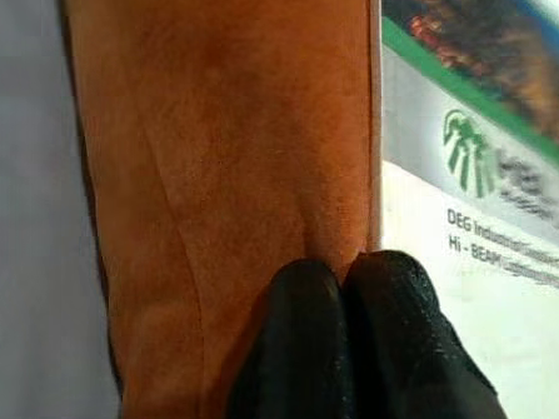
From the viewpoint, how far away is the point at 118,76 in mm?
138

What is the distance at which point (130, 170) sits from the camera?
0.132 meters

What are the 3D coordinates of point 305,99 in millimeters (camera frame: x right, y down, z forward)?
(5, -23, 106)

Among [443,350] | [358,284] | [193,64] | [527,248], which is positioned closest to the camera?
[443,350]

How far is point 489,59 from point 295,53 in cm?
6.4

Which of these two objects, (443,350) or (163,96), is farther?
(163,96)

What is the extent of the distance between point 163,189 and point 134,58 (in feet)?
0.121

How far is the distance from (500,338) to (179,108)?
0.099 meters

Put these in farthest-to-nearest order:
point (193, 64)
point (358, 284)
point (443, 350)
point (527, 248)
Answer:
point (527, 248)
point (193, 64)
point (358, 284)
point (443, 350)

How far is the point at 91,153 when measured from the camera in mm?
155

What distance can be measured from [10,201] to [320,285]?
112 mm

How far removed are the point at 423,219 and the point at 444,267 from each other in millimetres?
14

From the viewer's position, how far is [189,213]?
0.113 metres

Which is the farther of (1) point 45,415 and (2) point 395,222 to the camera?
(1) point 45,415

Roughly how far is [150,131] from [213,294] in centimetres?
4.5

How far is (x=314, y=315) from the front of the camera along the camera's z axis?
0.232 ft

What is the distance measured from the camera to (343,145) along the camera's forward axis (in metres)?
0.104

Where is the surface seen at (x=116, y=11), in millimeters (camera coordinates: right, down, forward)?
(-43, -52, 138)

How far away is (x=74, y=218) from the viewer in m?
0.163

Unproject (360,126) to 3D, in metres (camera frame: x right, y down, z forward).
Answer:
(0.017, -0.017, 0.107)

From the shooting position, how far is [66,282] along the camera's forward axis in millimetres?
157

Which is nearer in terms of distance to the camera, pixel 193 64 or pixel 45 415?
pixel 193 64

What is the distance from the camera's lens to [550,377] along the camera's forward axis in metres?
0.133
